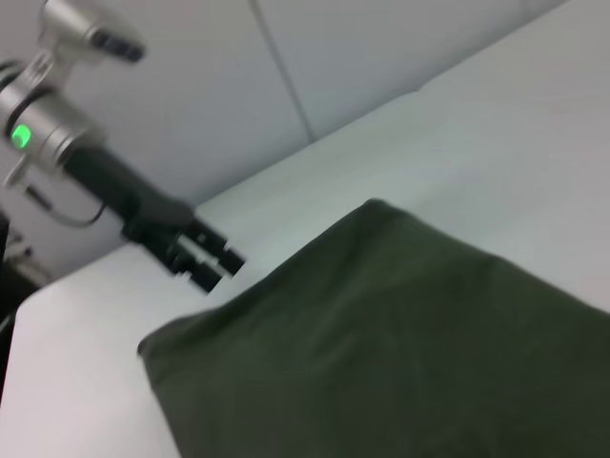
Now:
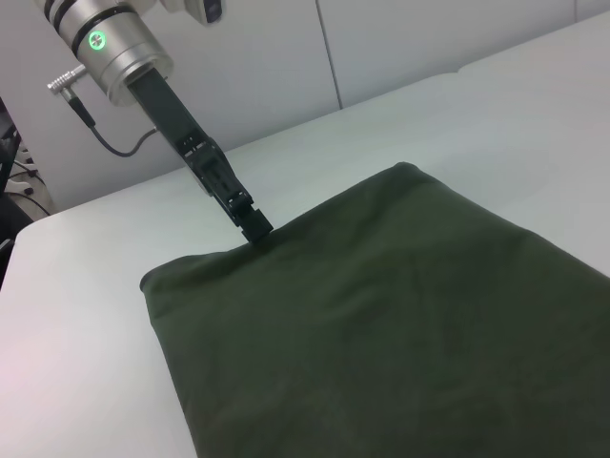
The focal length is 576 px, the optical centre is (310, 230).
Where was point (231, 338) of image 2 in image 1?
[227, 398]
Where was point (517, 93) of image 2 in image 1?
[476, 110]
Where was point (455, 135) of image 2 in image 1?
[421, 161]
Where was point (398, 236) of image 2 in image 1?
[375, 274]
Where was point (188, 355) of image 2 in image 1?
[188, 421]
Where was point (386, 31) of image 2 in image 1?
[346, 63]
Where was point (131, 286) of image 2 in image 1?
[129, 353]
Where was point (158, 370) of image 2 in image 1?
[163, 438]
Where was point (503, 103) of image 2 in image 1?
[464, 122]
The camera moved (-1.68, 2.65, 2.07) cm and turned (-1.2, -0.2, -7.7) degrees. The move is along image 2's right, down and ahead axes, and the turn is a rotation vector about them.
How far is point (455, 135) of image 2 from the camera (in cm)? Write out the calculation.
Same point in image 1: (421, 161)
Lens distortion: small
Corrected for the turn = (421, 161) rotated by (1.2, 0.2, 7.7) degrees = (432, 164)
Disparity in y = 164 - 135 = 29 px
Pixels from centre = 164 - 230 = -66 px
Depth = (focal length * move down - pixels from centre * move ahead) / disparity = (576 * 2.65 - (-66) * 2.07) / 29 = (1526.4 - (-136.62)) / 29 = 1663.02 / 29 = 57.3 cm
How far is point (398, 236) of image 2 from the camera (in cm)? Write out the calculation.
Same point in image 1: (375, 274)
Lens distortion: small
Corrected for the turn = (375, 274) rotated by (1.2, 0.2, 7.7) degrees = (371, 270)
Disparity in y = 270 - 236 = 34 px
Pixels from centre = 270 - 230 = 40 px
Depth = (focal length * move down - pixels from centre * move ahead) / disparity = (576 * 2.65 - 40 * 2.07) / 34 = (1526.4 - 82.8) / 34 = 1443.6 / 34 = 42.5 cm
